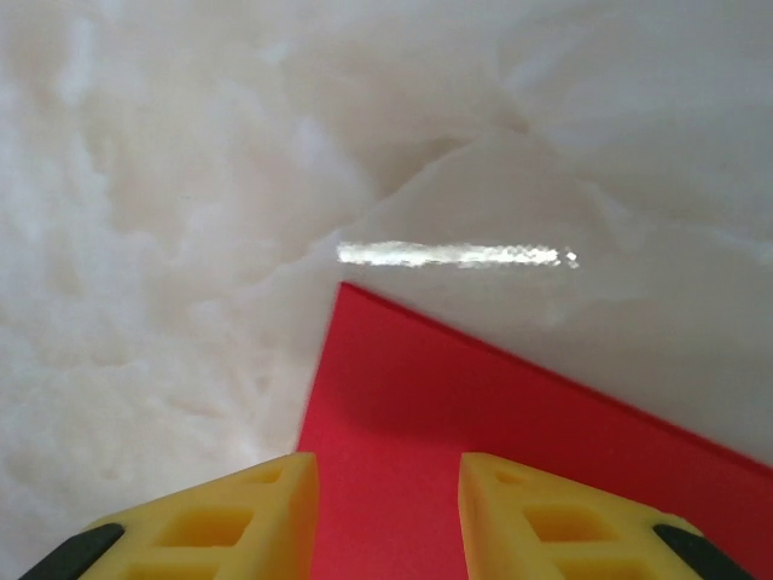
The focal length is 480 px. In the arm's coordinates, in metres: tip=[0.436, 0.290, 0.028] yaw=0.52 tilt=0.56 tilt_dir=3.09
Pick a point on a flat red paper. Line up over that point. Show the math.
Flat red paper: at (483, 412)
Where the gripper would land: (417, 446)
Gap right in the picture ≈ 0.015 m
Gap up in the picture ≈ 0.011 m
Picture right, in the arm's axes = (cos(yaw), sin(yaw)) = (cos(0.52), sin(0.52)) = (0.868, 0.497)
Picture up, in the arm's axes = (-sin(yaw), cos(yaw)) = (-0.497, 0.868)
Move = gap right · picture right + gap up · picture up = 0.015 · (0.868, 0.497) + 0.011 · (-0.497, 0.868) = (0.008, 0.017) m
Goal = tip + move = (0.436, 0.290) + (0.008, 0.017) = (0.444, 0.307) m
Distance to move = √(0.008² + 0.017²) = 0.019 m
Already lined up (within 0.02 m)? 0.019 < 0.02, so yes
